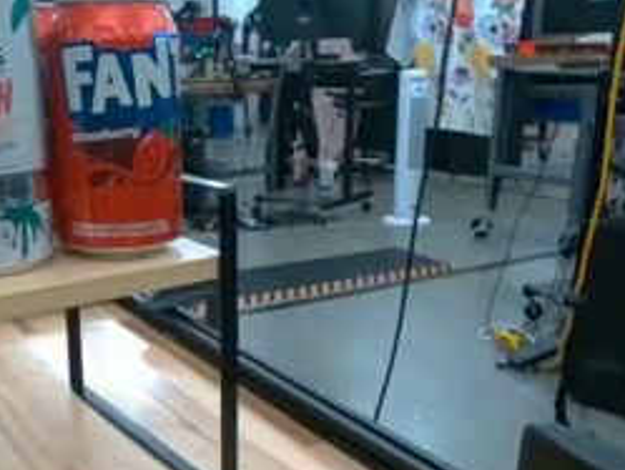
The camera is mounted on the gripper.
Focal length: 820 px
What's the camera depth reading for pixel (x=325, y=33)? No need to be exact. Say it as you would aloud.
sixteen feet
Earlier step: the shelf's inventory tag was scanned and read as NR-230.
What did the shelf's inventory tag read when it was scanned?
NR-230
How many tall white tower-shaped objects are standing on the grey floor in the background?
One
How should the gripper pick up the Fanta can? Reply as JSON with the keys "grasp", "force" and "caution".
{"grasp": "around the middle of the can's sides, keeping it upright", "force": "gentle but firm", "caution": "avoid denting the can or knocking what stands next to it"}
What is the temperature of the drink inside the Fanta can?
Can't tell from the photo
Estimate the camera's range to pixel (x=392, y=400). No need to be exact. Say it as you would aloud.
eight feet
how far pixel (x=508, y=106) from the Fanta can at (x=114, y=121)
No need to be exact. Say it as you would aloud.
fifteen feet
